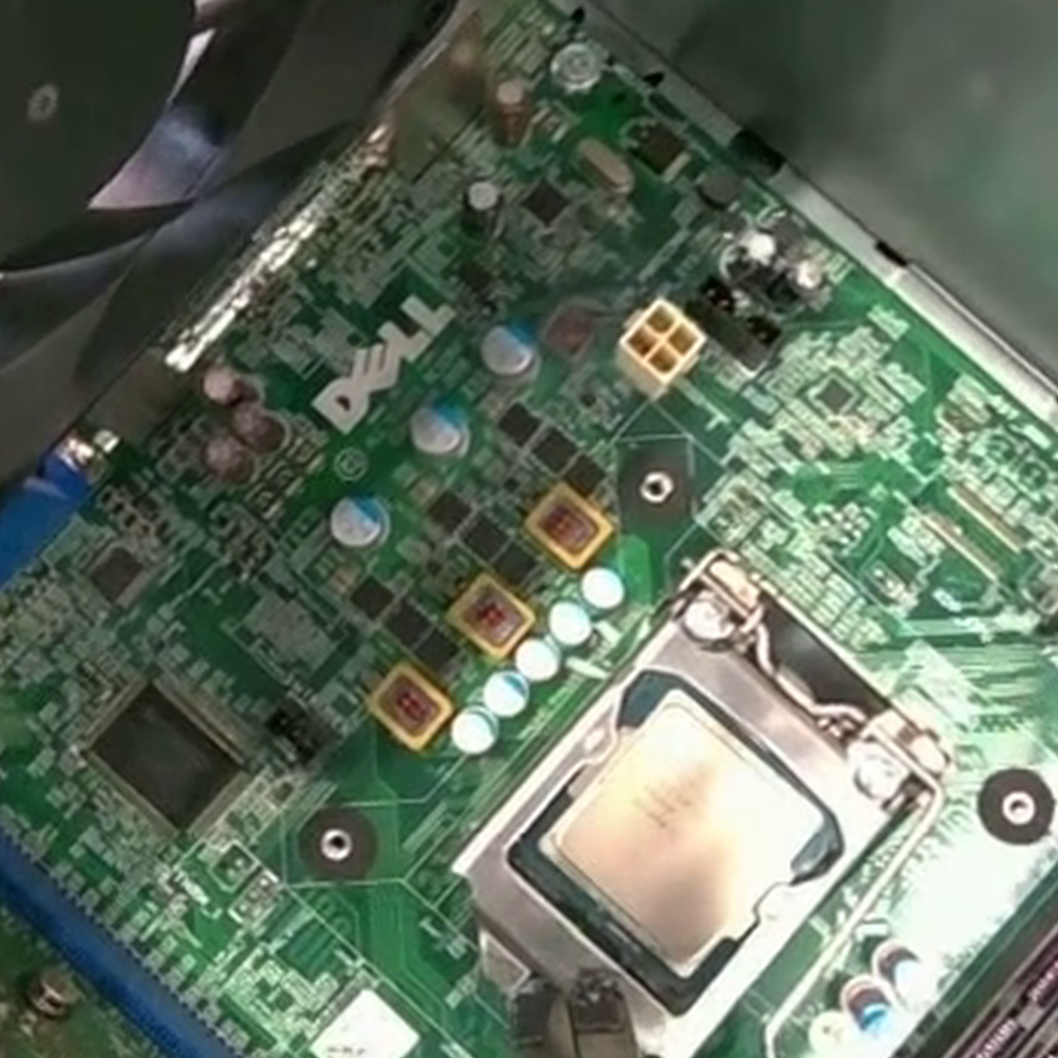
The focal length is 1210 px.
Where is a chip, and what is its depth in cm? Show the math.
Position in the image: (150, 746)
Opposite edges: (113, 712), (216, 798)
Size in pixels = sqrt((216 - 113)^2 + (798 - 712)^2) = 134 px
True size: about 2.1 cm
Distance = focal length * true size / size in pixels = 1210 * 2.1 / 134 = 19.0 cm
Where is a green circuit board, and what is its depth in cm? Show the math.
Position in the image: (919, 512)
Opposite edges: (217, 1026), (906, 308)
Size in pixels = sqrt((906 - 217)^2 + (1026 - 308)^2) = 995 px
True size: about 15.9 cm
Distance = focal length * true size / size in pixels = 1210 * 15.9 / 995 = 19.3 cm
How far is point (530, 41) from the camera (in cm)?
20.0
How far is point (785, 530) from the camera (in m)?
0.19
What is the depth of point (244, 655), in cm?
19.2
